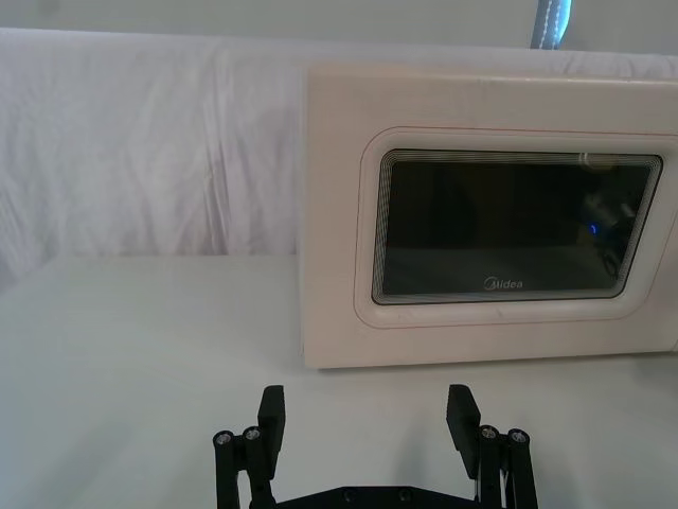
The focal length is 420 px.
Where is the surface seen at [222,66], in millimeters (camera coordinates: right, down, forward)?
(-169, -270, 595)

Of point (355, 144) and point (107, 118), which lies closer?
point (355, 144)

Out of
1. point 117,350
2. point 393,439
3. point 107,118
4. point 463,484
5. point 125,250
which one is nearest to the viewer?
point 463,484

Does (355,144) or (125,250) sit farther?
(125,250)

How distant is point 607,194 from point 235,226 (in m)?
0.521

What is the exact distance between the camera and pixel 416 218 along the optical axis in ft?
1.051

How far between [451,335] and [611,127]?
0.200m

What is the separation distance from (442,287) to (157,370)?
265 millimetres

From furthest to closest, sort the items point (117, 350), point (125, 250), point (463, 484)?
point (125, 250) > point (117, 350) > point (463, 484)

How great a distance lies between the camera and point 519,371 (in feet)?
1.249

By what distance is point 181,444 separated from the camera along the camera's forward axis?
30.3 cm

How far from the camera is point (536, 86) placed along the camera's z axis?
286 millimetres

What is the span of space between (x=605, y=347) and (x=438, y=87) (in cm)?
28.9

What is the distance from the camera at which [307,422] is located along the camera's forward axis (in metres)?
0.323

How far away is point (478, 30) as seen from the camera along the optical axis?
845 mm

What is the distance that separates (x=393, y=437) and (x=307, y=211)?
0.178m

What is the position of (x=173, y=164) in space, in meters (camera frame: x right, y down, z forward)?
(-0.257, -0.138, 0.638)

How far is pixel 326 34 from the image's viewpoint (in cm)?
82.4

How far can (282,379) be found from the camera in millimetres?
371

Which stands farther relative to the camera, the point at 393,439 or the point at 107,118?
the point at 107,118

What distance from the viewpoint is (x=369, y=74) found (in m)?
0.271

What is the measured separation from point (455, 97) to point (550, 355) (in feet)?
0.824

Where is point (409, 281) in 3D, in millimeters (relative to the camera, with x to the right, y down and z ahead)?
(55, 21, 342)
